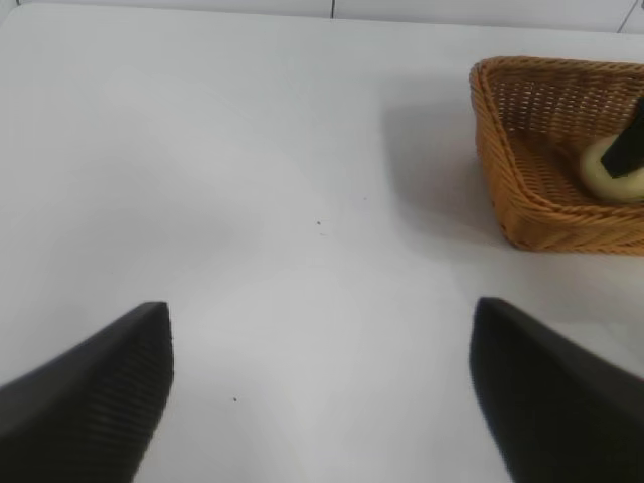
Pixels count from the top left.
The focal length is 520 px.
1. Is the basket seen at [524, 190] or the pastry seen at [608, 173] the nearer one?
The basket seen at [524, 190] and the pastry seen at [608, 173] differ in depth, and the closer of them is the basket.
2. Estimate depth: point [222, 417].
The distance between the lens and point [222, 417] is 35.1 centimeters.
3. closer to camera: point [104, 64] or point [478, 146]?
Between point [104, 64] and point [478, 146], the lens is nearest to point [478, 146].
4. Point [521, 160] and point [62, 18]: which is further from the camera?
Comparing point [521, 160] with point [62, 18], the object at greater depth is point [62, 18].
